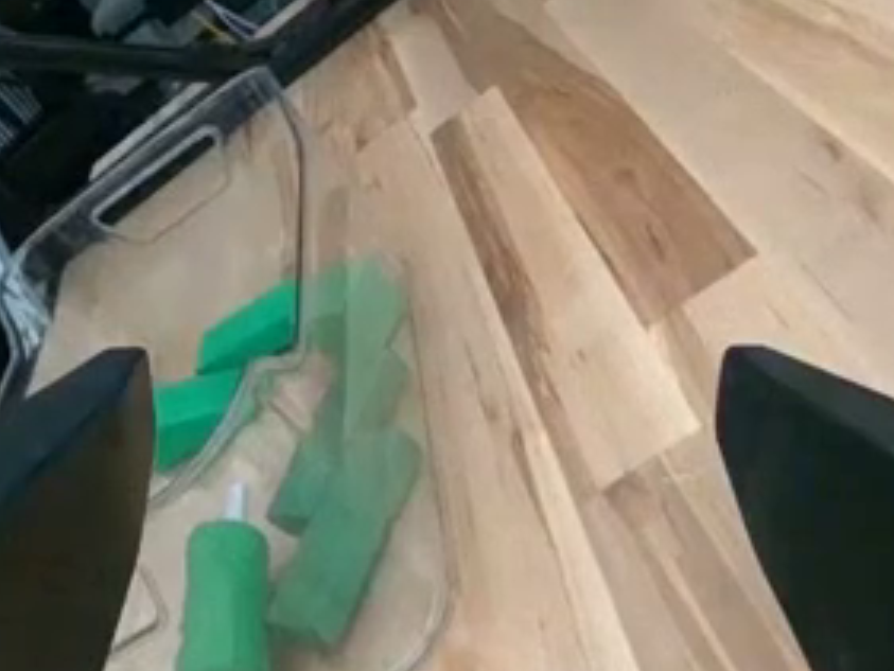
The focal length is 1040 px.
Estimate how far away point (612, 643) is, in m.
0.267
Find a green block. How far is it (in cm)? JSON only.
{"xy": [221, 656], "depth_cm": 31.7}
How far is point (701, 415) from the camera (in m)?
0.300
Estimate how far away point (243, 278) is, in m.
0.582
